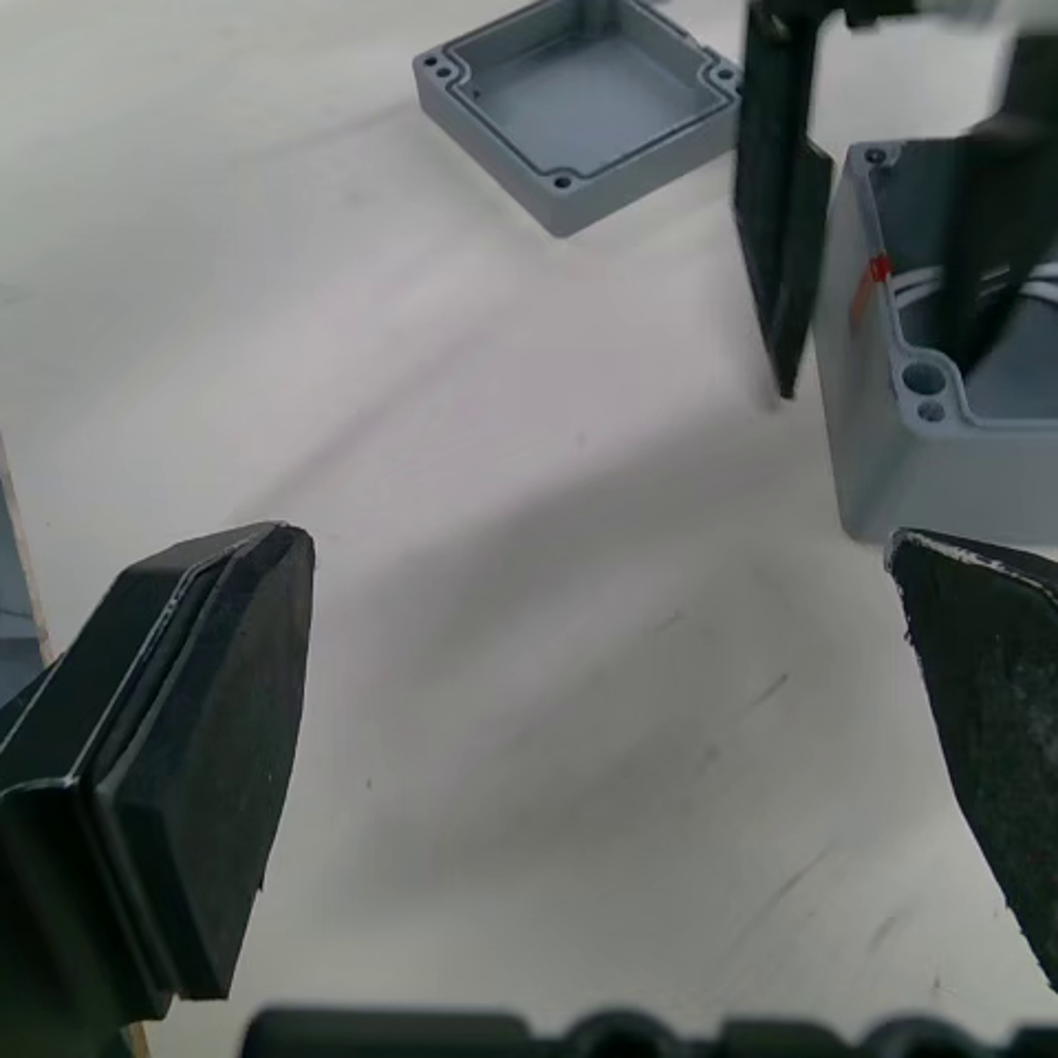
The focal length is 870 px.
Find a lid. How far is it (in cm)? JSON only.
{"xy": [576, 100], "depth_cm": 24.7}
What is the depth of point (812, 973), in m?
0.139
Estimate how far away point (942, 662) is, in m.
0.093
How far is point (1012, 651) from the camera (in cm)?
7.9
